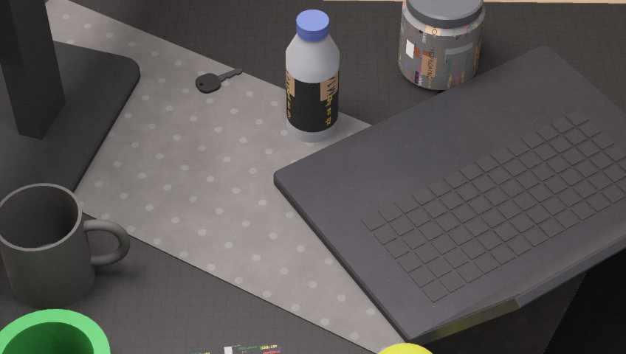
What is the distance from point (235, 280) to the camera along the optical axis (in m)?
1.086

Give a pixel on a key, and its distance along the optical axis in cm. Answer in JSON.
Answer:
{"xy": [214, 80], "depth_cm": 125.1}

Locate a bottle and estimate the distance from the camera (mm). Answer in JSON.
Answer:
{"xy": [312, 80], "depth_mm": 1134}

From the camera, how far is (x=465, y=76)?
124.0 centimetres

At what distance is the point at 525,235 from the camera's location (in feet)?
3.623

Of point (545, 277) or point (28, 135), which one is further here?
point (28, 135)

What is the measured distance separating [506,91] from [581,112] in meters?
0.078

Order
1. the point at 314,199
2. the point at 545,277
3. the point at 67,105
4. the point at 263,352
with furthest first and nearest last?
the point at 67,105
the point at 314,199
the point at 263,352
the point at 545,277

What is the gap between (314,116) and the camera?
1170mm

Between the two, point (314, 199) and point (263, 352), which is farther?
point (314, 199)

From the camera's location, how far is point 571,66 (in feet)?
4.120

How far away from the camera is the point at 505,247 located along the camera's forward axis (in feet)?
3.593

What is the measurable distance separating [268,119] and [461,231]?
23.9cm

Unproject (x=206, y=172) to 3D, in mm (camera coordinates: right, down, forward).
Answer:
(-103, -4, 1172)

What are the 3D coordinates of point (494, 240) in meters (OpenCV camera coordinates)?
(0.165, 0.058, 1.100)

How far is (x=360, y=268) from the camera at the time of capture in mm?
1080

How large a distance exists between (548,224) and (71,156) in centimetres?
45.8

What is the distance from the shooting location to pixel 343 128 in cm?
121.2

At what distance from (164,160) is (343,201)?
0.605ft
